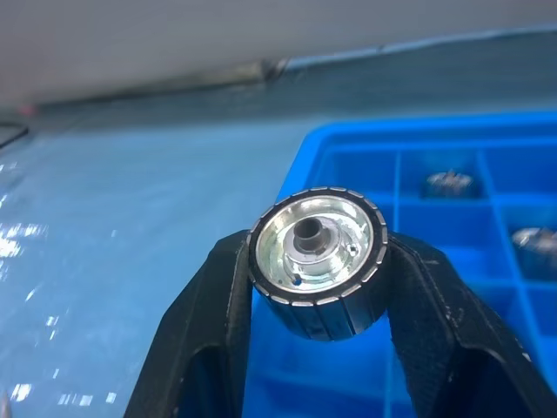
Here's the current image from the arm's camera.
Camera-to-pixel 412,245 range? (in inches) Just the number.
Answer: 3.3
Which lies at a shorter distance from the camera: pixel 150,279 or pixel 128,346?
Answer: pixel 128,346
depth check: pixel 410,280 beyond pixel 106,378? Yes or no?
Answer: No.
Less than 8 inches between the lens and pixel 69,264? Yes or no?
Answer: No.
